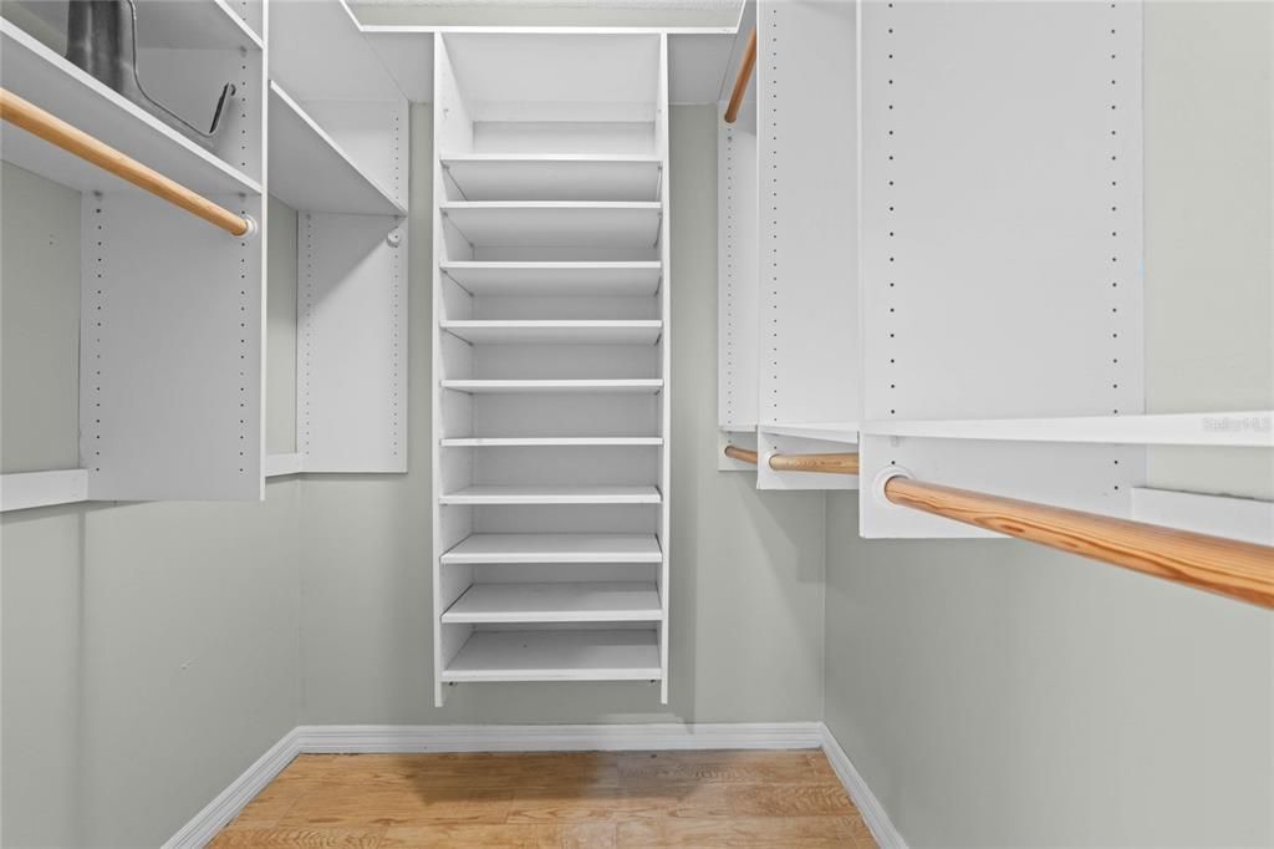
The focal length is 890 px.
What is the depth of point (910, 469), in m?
1.306
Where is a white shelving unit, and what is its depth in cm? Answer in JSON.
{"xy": [550, 357], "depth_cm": 272.5}
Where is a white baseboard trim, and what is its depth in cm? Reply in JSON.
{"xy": [560, 738], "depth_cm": 271.5}
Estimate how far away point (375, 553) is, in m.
2.727
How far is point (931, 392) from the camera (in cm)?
131.4
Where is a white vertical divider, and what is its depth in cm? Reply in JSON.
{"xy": [666, 360], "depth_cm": 222.6}
